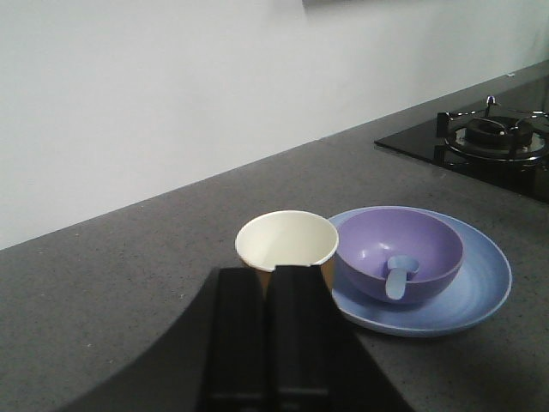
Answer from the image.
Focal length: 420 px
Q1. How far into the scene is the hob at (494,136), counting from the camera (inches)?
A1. About 28.2 inches.

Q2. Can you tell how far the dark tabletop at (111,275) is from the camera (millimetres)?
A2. About 555 millimetres.

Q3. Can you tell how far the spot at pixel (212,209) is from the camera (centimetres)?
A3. About 68.5 centimetres.

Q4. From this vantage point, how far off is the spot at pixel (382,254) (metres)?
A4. About 0.515 metres.

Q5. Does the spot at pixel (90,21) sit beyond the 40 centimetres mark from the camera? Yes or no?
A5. Yes.

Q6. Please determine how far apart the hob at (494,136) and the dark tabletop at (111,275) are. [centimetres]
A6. About 63.9 centimetres.

